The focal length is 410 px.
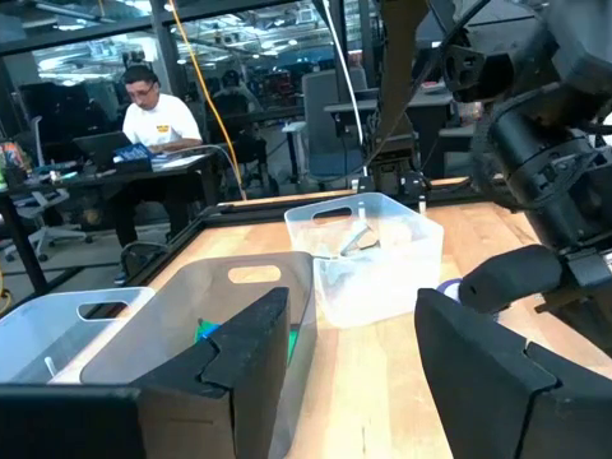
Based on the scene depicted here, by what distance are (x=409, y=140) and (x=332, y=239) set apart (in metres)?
0.21

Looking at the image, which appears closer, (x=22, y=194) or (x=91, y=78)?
(x=22, y=194)

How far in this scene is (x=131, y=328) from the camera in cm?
33.9

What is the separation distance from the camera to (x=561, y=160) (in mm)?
257

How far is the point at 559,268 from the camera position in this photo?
23.6 centimetres

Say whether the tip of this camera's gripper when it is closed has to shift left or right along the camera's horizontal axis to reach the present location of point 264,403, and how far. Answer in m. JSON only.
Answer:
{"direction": "left", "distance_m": 0.020}

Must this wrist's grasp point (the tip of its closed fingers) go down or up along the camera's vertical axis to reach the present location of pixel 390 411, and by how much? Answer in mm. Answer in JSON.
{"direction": "down", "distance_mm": 122}

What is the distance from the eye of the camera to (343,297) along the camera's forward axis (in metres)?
0.42

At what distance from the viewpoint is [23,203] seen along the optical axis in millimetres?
3633

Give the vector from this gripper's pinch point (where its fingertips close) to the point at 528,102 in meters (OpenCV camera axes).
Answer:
(0.135, -0.104, 0.160)

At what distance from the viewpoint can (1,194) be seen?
7.030ft

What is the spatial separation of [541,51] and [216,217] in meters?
0.67

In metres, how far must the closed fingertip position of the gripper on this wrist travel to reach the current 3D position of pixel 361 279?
0.32

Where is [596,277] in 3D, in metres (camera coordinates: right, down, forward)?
(0.166, 0.027, 0.231)

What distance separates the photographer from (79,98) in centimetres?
357.0

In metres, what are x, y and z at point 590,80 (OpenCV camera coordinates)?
(0.153, -0.080, 0.217)

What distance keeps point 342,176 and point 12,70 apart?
118.66 inches

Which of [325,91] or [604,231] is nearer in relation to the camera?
[604,231]

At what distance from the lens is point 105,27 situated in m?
3.46

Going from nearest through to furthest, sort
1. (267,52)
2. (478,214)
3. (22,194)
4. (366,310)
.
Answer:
(366,310), (478,214), (22,194), (267,52)

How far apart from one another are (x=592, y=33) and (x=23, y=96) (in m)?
4.33

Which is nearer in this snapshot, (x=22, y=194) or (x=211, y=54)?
(x=22, y=194)

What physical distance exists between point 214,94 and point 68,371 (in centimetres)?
335.6

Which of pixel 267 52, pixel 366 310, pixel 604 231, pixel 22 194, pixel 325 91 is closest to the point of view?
pixel 604 231

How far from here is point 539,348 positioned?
0.230 ft

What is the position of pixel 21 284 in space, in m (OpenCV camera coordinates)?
(-2.090, 0.408, 3.036)
